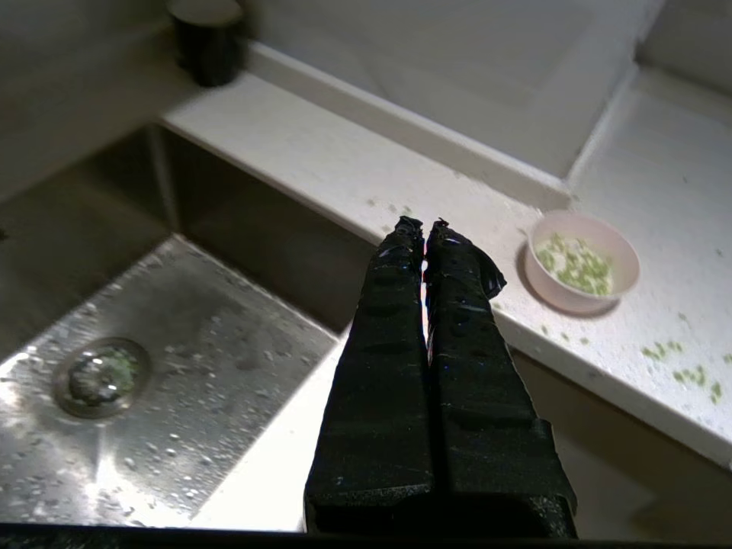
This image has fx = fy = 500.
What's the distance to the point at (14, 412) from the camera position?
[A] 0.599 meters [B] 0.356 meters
A
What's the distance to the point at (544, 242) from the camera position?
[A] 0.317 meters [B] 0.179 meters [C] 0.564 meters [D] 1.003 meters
C
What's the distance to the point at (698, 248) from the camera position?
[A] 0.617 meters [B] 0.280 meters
A
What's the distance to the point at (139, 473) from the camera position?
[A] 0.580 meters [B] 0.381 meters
A
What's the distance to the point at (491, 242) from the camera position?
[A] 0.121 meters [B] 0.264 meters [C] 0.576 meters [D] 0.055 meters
C
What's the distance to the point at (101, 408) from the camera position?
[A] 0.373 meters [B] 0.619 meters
B
